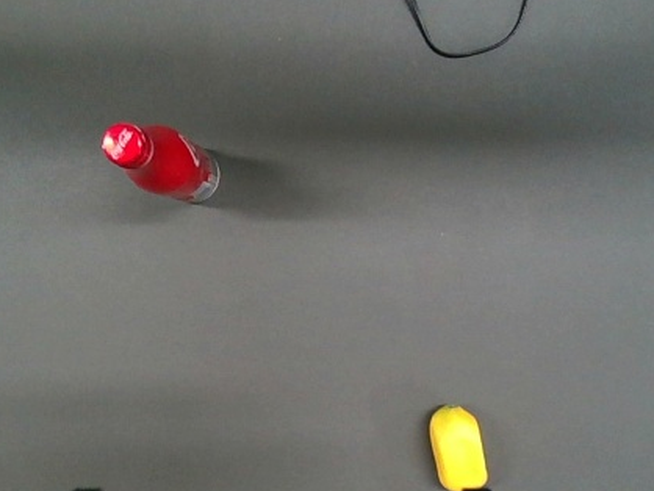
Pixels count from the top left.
Query: I'm checking: point (43, 91) further than 400 millimetres from the camera? Return a boolean.
Result: true
Query: I'd like the distance from the camera to point (212, 71).
Result: about 600 millimetres
Query: Would you say point (221, 260) lies more than 1000 millimetres from where the camera is? Return a boolean.
Result: false
Query: How far into the scene is point (268, 430), counting from the camera?
Result: about 608 millimetres
Query: Give me the depth of point (370, 13).
Result: about 600 millimetres
Query: How far off is point (354, 324) from whoever took this picture?
Result: about 606 millimetres
Query: Compute the depth of point (171, 86) in camera coordinates.
Result: about 600 millimetres
